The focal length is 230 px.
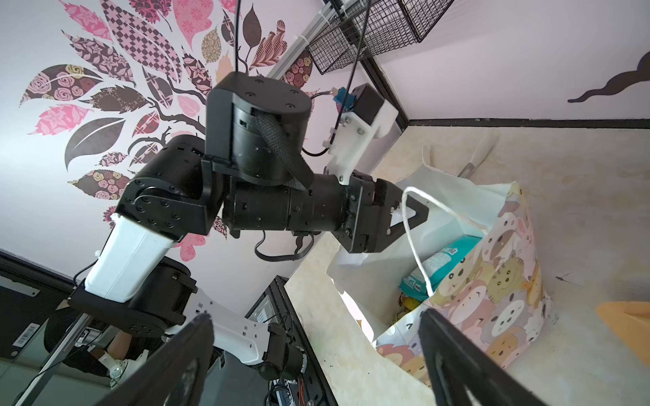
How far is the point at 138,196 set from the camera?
0.18 meters

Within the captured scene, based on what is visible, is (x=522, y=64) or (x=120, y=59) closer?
(x=522, y=64)

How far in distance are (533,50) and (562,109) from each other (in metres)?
0.14

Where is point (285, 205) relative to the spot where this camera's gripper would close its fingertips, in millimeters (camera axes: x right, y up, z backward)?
(-26, 40, -113)

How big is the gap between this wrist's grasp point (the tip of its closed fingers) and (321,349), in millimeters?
545

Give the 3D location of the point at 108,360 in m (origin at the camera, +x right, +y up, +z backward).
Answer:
(-0.910, -0.696, -1.002)

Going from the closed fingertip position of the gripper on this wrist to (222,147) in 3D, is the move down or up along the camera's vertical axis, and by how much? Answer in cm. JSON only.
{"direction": "up", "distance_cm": 8.2}

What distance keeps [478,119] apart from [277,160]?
0.72m

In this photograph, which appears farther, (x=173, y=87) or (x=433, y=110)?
(x=433, y=110)

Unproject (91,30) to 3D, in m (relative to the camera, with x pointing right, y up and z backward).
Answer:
(-0.497, 0.337, -0.502)

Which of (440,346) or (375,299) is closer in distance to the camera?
(440,346)

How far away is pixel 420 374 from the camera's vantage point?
0.831 feet

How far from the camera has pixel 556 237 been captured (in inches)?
14.90

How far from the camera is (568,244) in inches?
14.32

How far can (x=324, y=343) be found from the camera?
55.0 centimetres

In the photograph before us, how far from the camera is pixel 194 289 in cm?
37.4

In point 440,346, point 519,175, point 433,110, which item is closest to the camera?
point 440,346

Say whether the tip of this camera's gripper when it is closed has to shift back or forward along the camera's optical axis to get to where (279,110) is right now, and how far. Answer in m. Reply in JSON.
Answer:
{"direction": "forward", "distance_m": 0.054}

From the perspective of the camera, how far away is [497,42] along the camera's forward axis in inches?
19.29

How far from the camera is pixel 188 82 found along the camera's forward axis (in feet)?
1.96

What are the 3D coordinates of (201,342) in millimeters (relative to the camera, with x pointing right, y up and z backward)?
(-43, -53, -86)

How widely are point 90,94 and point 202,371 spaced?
70.8cm

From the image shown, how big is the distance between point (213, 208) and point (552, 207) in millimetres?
553

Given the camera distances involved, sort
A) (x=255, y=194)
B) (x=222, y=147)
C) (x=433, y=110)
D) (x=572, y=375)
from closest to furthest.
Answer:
(x=222, y=147)
(x=255, y=194)
(x=572, y=375)
(x=433, y=110)

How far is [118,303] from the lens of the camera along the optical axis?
0.28 m

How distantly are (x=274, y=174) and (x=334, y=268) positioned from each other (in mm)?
195

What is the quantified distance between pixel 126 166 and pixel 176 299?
435mm
